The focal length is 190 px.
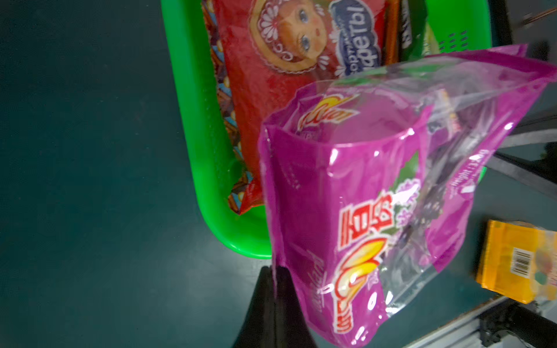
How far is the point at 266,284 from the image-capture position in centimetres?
8.0

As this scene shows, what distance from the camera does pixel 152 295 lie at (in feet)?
0.786

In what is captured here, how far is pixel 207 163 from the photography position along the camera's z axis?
170mm

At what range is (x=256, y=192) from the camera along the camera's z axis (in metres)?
0.193

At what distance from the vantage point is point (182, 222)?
0.802 ft

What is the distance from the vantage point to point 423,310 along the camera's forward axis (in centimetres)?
38.2

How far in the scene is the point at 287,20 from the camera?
16.4cm

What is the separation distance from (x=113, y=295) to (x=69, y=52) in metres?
0.256

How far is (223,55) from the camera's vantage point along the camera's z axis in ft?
0.567

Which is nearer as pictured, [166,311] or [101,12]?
[101,12]

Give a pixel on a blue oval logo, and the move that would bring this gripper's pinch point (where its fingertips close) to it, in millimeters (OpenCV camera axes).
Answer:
(356, 39), offset (77, -167, 91)

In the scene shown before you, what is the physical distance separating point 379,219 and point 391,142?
0.031 metres

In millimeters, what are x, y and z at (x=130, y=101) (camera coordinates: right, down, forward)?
(-165, -73, 221)

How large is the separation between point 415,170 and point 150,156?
25.5 centimetres

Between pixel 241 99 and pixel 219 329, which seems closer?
pixel 241 99

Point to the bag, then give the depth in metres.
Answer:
(376, 196), 0.078 metres

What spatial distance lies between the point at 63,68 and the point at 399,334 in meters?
0.622

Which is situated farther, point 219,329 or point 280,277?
point 219,329

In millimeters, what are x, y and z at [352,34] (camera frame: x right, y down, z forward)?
(73, -121, 185)
